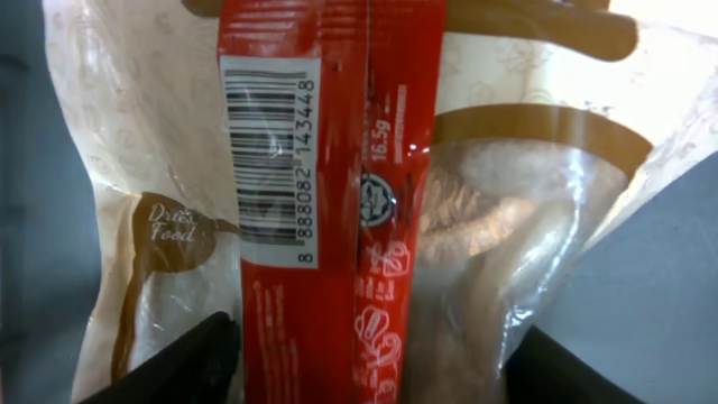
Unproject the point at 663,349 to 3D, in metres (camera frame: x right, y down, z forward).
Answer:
(0.077, 0.037, 0.092)

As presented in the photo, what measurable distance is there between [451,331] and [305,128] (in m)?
0.051

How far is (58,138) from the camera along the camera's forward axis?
3.54 inches

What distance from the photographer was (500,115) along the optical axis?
0.231 feet

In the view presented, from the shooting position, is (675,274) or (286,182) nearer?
(286,182)

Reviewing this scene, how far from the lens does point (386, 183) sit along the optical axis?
0.062 meters

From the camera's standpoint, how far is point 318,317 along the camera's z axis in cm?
6.6

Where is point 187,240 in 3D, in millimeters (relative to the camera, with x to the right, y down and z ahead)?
(-40, 9, 84)

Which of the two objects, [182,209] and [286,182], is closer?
[286,182]

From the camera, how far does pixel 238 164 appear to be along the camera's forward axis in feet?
0.209

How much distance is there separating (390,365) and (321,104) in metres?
0.049

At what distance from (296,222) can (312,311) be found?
0.017 m

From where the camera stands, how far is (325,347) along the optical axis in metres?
0.067

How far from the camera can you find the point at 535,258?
0.074 metres

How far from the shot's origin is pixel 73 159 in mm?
92

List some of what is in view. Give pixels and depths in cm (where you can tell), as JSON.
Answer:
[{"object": "barcode", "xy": [269, 157], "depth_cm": 6.2}, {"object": "clear window", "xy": [527, 235]}, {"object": "red band", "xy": [386, 112]}, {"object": "cream snack pouch", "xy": [136, 146]}]

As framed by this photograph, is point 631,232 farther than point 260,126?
Yes

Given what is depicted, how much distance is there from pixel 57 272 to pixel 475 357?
10.7 centimetres
